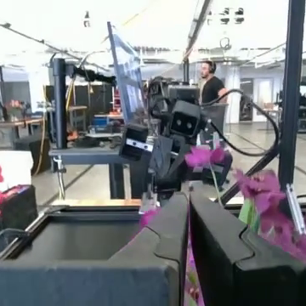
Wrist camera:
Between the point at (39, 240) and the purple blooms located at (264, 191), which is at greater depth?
the point at (39, 240)

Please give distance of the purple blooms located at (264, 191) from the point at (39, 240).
around 69.0 centimeters

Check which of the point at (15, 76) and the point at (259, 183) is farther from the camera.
the point at (15, 76)

